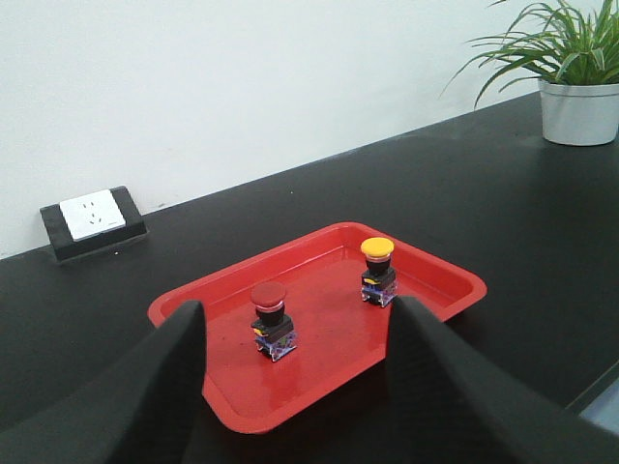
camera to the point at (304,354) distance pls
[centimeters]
51 cm.

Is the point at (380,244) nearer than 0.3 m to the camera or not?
No.

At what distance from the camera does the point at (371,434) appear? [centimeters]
41 cm.

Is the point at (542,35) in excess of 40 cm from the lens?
Yes.

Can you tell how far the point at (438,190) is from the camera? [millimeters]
881 mm.

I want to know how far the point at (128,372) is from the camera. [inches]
3 in.

